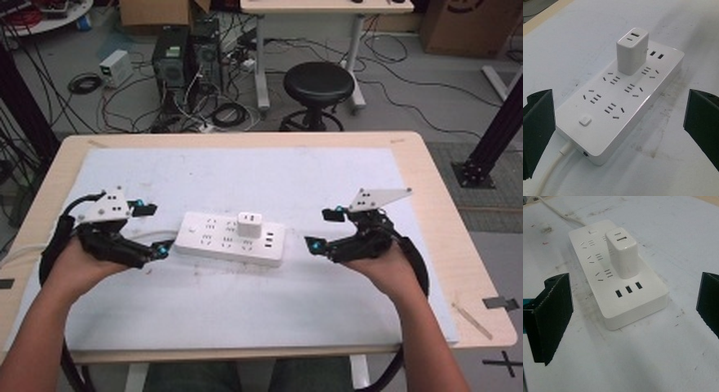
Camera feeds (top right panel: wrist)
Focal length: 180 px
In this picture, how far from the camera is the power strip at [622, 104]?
22.9cm.
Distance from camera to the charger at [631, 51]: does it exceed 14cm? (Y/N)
Y.
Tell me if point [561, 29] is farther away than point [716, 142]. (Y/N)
Y.
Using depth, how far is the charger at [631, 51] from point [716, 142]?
17.0cm.
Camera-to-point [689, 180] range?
19.9cm.
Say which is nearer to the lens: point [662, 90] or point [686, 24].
Point [662, 90].
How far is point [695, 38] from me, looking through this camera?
36.6cm.
